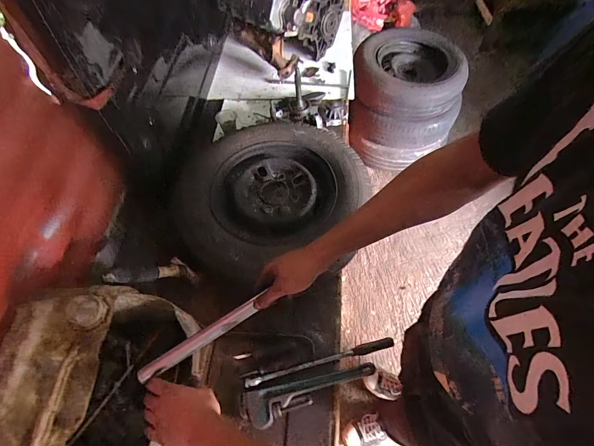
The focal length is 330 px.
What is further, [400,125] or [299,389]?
[400,125]

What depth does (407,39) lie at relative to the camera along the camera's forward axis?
5.275 feet

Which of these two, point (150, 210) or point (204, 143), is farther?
point (204, 143)

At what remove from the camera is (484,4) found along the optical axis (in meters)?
2.060

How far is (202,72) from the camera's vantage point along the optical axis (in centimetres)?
132.5

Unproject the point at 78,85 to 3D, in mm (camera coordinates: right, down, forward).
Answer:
(-402, -253, 610)

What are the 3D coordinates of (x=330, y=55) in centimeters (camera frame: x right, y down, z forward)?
(13.6, -67.8, 133.6)

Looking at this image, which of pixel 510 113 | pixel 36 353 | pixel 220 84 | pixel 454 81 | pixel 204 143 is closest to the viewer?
pixel 510 113

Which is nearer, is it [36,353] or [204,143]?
[36,353]

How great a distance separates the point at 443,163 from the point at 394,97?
1.129 metres

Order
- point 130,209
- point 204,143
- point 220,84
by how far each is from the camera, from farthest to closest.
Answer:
1. point 220,84
2. point 204,143
3. point 130,209

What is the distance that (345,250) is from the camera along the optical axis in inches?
20.28

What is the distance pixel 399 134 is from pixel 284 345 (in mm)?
1188

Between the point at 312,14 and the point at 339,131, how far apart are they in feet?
1.397

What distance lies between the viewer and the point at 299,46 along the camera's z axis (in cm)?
121.7

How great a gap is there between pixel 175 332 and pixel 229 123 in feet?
2.176

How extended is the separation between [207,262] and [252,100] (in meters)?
0.655

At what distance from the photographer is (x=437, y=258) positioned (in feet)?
5.147

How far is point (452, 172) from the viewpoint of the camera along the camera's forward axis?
46.9 cm

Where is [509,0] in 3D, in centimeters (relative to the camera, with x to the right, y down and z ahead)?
(132.9, -138.8, 205.8)

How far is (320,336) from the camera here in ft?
2.598

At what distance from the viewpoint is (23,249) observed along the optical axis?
0.598 m

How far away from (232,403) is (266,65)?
3.673 feet
